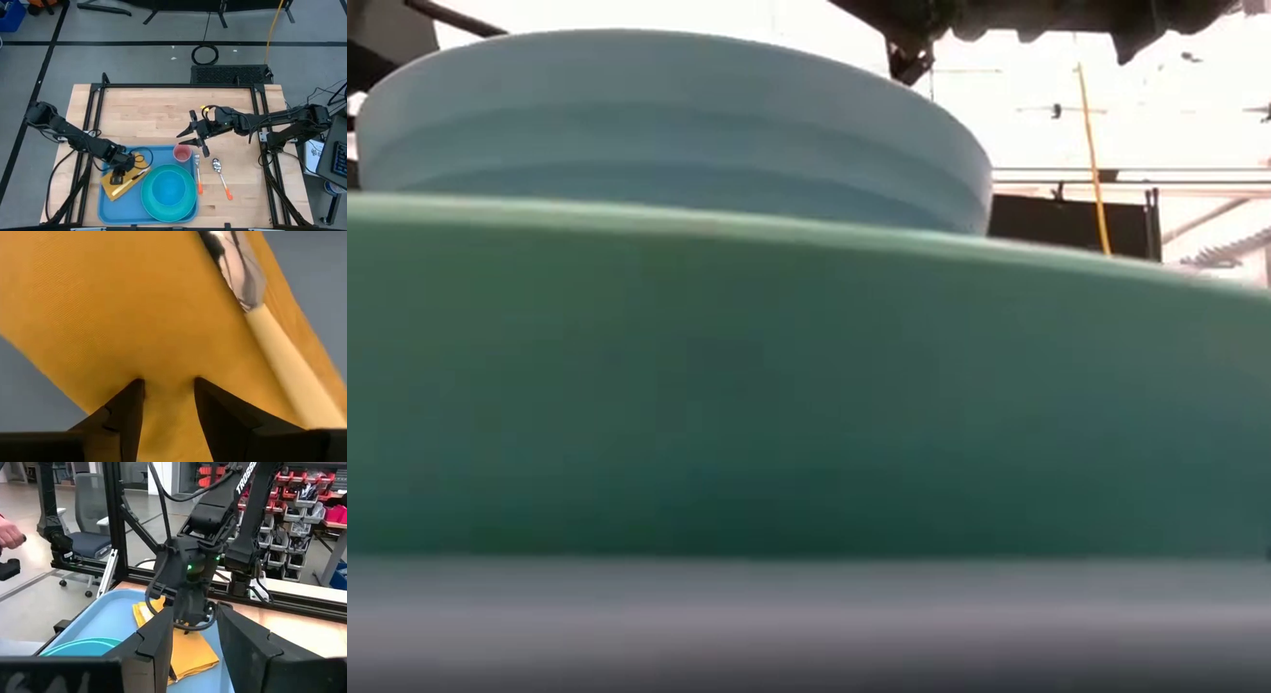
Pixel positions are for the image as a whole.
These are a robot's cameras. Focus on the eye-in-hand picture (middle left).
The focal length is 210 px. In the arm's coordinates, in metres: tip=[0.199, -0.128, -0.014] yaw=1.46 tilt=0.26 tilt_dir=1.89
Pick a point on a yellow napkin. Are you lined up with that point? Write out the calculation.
Yellow napkin: pixel (169, 375)
Where the gripper would land: (166, 384)
Gap right in the image ≈ 0.000 m
Gap up in the image ≈ 0.006 m
Image right, in the arm's axes = (cos(yaw), sin(yaw)) = (cos(1.46), sin(1.46)) = (0.111, 0.994)
Image up, in the arm's axes = (-sin(yaw), cos(yaw)) = (-0.994, 0.111)
Move = gap right · image right + gap up · image up = 0.000 · (0.111, 0.994) + 0.006 · (-0.994, 0.111) = (-0.006, 0.001) m
Target = tip + move = (0.199, -0.128) + (-0.006, 0.001) = (0.193, -0.127) m
Length of the move = √((-0.006)² + 0.001²) = 0.006 m
Lined up (within 0.02 m)? 0.006 < 0.02, so yes
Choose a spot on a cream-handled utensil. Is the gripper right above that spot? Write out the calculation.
Cream-handled utensil: pixel (274, 340)
Where the gripper would land: (166, 384)
Gap right in the image ≈ 0.051 m
Gap up in the image ≈ 0.024 m
Image right, in the arm's axes = (cos(yaw), sin(yaw)) = (cos(1.46), sin(1.46)) = (0.111, 0.994)
Image up, in the arm's axes = (-sin(yaw), cos(yaw)) = (-0.994, 0.111)
Move = gap right · image right + gap up · image up = 0.051 · (0.111, 0.994) + 0.024 · (-0.994, 0.111) = (-0.018, 0.053) m
Target = tip + move = (0.199, -0.128) + (-0.018, 0.053) = (0.181, -0.075) m
Length of the move = √((-0.018)² + 0.053²) = 0.056 m
Lined up (within 0.02 m)? 0.056 ≥ 0.02, so no
